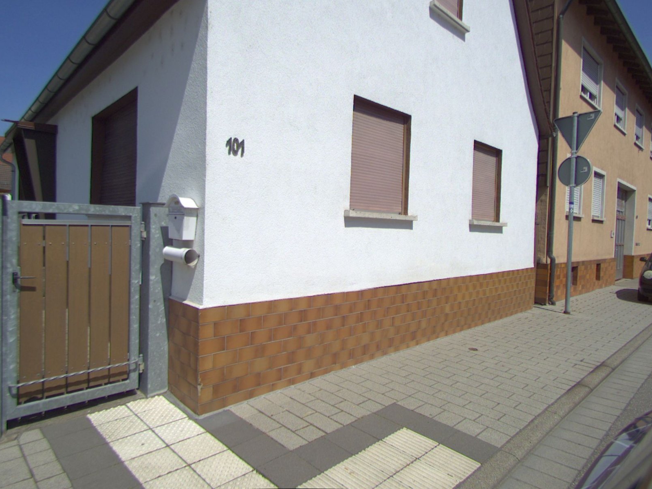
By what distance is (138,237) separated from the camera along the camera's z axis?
11.0 ft

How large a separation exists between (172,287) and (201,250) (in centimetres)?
58

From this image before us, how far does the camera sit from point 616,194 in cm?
1336

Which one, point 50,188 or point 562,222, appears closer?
point 50,188

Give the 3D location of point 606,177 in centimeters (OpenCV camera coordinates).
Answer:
(835, -193, 1261)

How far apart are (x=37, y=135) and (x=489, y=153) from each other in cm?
768

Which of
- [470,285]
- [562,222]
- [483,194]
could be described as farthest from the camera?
[562,222]

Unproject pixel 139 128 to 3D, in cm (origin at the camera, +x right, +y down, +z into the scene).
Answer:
(-193, -116, 406)

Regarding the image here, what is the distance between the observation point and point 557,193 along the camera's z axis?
9201 millimetres

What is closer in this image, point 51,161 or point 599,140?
point 51,161

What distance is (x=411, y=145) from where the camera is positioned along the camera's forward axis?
5109mm

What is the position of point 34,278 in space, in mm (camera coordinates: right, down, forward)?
(-2149, 241, 2846)

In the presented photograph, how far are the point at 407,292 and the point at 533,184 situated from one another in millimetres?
4658

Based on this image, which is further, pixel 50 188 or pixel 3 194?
pixel 50 188

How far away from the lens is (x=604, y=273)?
12503 mm

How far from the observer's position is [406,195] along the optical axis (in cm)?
518

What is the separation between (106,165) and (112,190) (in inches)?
17.9

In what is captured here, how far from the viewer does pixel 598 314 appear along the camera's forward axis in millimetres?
8176

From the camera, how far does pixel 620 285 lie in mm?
13103

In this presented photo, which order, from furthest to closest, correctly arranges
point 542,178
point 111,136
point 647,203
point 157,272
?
point 647,203, point 542,178, point 111,136, point 157,272

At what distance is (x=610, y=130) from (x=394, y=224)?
11.3 m

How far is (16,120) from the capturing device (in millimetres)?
6325

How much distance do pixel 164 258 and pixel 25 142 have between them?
5.22 metres
